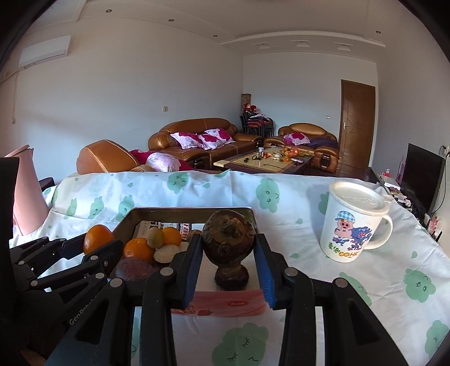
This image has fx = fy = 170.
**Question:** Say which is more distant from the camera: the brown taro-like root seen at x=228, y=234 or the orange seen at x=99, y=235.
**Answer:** the orange

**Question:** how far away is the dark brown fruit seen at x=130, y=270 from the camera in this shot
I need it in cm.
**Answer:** around 14.2 cm

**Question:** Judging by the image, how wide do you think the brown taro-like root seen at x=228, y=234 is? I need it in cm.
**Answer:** around 3.8 cm

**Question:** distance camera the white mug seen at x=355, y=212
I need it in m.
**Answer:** around 0.164 m

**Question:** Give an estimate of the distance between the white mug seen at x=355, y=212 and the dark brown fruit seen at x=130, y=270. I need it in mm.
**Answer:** around 257 mm

